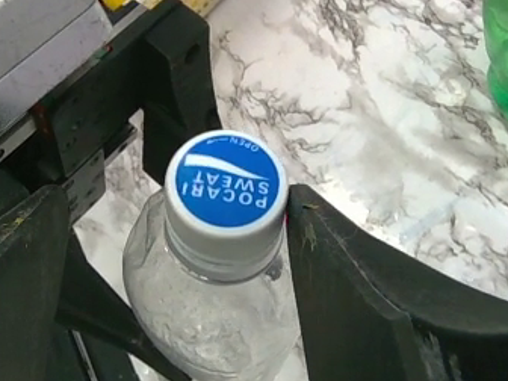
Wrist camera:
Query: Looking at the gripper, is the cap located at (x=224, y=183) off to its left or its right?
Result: Right
